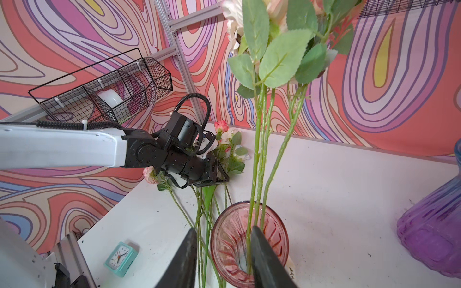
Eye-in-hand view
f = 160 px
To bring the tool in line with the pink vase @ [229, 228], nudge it right.
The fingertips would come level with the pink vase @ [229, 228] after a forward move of 9.7 cm.
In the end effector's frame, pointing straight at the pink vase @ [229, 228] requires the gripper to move down.
